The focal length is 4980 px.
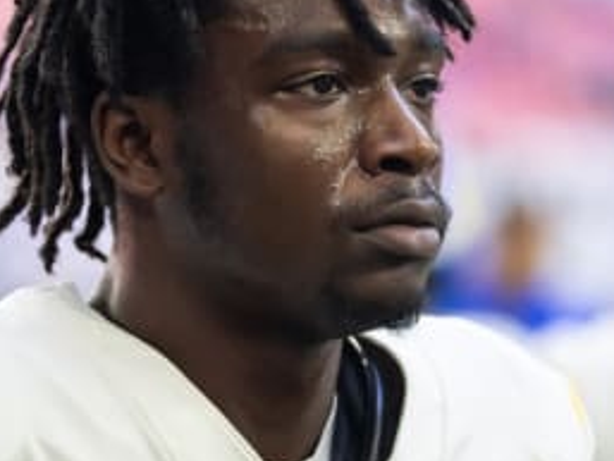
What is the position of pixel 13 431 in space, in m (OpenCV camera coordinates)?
(-0.21, 0.14, 3.58)

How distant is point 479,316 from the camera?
16620 millimetres

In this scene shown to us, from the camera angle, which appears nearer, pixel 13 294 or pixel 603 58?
pixel 13 294

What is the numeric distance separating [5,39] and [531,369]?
0.55 metres

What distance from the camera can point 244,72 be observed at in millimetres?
3700

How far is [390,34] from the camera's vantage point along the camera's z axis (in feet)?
12.3

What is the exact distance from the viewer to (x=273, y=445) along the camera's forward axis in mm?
3916

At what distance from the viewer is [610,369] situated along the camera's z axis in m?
7.52

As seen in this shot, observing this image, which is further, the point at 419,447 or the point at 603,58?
the point at 603,58

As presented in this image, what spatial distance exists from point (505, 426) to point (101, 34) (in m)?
0.58

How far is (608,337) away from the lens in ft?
25.2

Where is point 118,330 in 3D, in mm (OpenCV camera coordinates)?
(-147, 78, 3871)

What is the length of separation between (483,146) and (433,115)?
29.9m

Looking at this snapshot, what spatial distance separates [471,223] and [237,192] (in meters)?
16.4

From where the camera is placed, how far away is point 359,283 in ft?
12.1

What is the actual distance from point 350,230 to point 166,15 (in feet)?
0.72

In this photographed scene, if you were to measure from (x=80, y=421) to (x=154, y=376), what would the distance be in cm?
14

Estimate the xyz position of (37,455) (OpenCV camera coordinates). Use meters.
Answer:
(-0.19, 0.16, 3.58)

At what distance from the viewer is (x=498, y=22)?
35082 millimetres

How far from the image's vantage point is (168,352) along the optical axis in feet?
12.8
